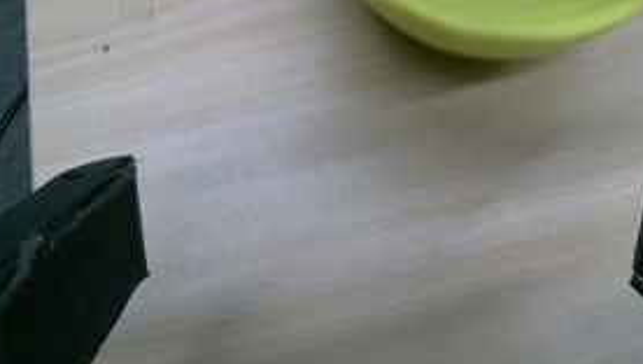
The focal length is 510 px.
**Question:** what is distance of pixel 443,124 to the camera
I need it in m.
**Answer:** 0.138 m

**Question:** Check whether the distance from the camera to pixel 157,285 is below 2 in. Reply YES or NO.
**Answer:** NO

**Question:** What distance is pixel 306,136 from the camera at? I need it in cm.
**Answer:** 13.8 cm

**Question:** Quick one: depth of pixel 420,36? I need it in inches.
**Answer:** 4.6 in

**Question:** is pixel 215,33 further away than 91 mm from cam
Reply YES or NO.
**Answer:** YES

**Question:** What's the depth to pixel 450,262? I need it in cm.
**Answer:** 12.7 cm

